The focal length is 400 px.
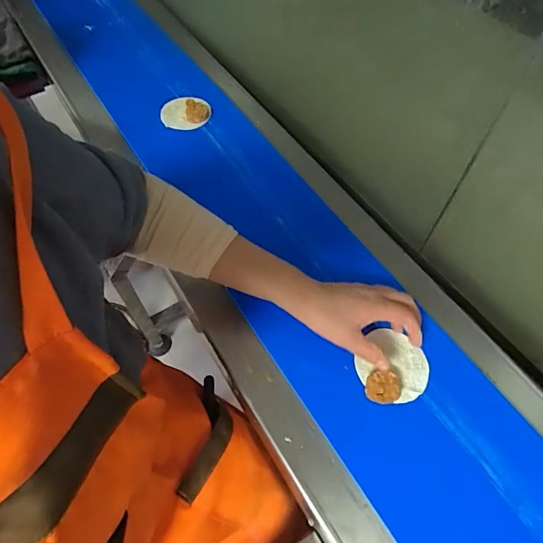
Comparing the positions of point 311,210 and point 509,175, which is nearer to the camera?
point 311,210

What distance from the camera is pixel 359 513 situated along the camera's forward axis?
1.324 ft

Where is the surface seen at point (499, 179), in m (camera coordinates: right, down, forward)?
(0.943, -0.380, 1.656)

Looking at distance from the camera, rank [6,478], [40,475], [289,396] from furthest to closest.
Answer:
[289,396], [40,475], [6,478]

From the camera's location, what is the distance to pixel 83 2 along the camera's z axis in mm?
946

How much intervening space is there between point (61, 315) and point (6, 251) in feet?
0.151

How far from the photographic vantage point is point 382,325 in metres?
0.503

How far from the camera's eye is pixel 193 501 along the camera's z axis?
1.521ft

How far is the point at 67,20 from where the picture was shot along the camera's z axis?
0.905 metres

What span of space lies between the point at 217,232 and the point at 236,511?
330 mm

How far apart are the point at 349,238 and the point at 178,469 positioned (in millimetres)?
376

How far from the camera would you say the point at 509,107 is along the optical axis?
1431 mm

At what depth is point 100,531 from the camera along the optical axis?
0.296 m

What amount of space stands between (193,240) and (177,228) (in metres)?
0.022

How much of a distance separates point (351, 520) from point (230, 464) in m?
0.154

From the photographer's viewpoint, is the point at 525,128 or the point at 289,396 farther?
the point at 525,128

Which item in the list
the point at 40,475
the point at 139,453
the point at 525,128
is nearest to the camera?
the point at 40,475

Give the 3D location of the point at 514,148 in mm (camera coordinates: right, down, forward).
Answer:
(942, -476, 1553)

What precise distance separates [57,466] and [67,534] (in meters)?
0.051

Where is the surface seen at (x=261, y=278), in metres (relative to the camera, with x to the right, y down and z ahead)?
(-0.011, 0.008, 0.457)

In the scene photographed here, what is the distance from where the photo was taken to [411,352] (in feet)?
1.600

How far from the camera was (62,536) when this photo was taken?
256 millimetres

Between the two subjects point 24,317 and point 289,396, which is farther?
point 289,396
